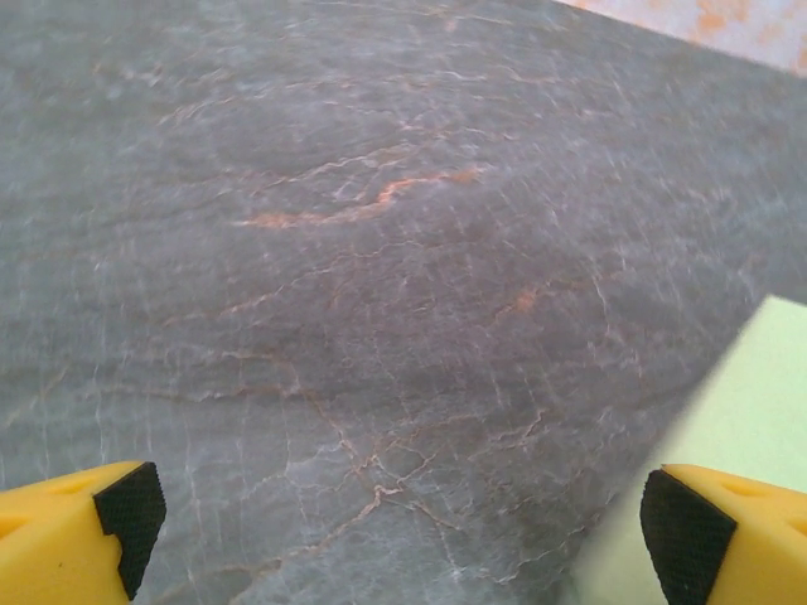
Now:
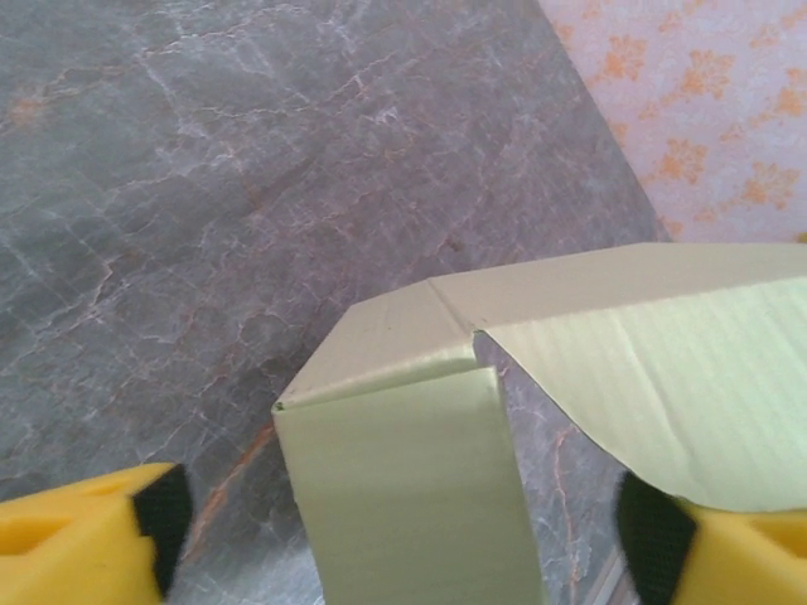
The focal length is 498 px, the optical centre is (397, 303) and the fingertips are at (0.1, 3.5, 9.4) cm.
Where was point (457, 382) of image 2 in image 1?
out of view
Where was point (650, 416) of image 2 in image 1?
out of view
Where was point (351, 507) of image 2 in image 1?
out of view
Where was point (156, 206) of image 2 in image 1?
[579, 382]
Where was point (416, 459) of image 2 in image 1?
out of view
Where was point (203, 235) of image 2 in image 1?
[602, 414]
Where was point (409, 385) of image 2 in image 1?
out of view
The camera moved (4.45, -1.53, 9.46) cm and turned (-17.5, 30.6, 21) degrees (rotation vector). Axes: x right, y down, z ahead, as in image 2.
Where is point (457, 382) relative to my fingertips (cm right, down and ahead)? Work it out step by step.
Same point in image 1: out of view, so can't triangulate
Estimated depth ≈ 8.6 cm
Right of the camera = (x − centre x) × depth / focal length = (457 − 397) × 8.6 / 498 = 1.0 cm
Down from the camera = (y − centre y) × depth / focal length = (382 − 303) × 8.6 / 498 = 1.4 cm
From the fingertips = (right, down, depth) − fingertips = (1.0, 1.4, 8.6) − (0.1, 3.5, 9.4) = (0.9, -2.1, -0.8) cm
Between the fingers? no
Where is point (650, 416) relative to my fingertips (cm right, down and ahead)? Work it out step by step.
Same point in image 1: out of view, so can't triangulate
Estimated depth ≈ 7.5 cm
Right of the camera = (x − centre x) × depth / focal length = (650 − 397) × 7.5 / 498 = 3.8 cm
Down from the camera = (y − centre y) × depth / focal length = (416 − 303) × 7.5 / 498 = 1.7 cm
From the fingertips = (right, down, depth) − fingertips = (3.8, 1.7, 7.5) − (0.1, 3.5, 9.4) = (3.7, -1.8, -1.9) cm
Between the fingers? no
